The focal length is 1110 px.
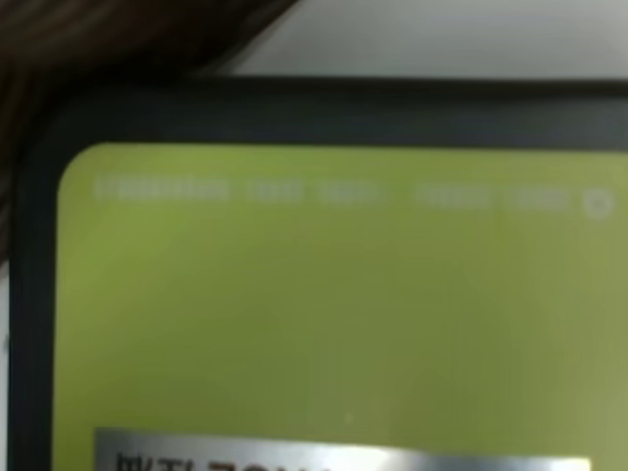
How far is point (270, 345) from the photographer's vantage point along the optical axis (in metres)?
0.094

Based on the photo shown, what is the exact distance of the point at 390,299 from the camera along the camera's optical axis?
0.303 feet

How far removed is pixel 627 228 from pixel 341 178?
0.024m

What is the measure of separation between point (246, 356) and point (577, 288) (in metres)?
0.028

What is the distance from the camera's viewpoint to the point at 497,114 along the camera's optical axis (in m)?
0.092

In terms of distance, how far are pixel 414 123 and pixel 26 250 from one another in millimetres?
36

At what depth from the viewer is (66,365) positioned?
98 millimetres

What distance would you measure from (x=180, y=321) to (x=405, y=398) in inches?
0.81

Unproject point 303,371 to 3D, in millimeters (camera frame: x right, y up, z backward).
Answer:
(-1, -11, -93)

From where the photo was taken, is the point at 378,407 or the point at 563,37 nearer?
the point at 378,407

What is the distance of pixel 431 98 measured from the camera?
9.4 centimetres

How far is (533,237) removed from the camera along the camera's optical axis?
0.298 ft

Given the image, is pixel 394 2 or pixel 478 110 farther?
pixel 394 2

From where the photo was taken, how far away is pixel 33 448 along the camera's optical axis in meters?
0.098

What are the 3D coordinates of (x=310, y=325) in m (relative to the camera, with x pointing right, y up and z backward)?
(0.000, -0.008, -0.093)

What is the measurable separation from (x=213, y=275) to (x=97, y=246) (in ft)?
0.036

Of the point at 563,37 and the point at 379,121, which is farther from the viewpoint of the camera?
the point at 563,37

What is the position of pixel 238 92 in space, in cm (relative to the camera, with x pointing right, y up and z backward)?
(-0.6, 1.2, -9.7)

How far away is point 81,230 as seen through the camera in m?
0.098

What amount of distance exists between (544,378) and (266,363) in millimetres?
23

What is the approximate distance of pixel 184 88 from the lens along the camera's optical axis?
0.098 metres
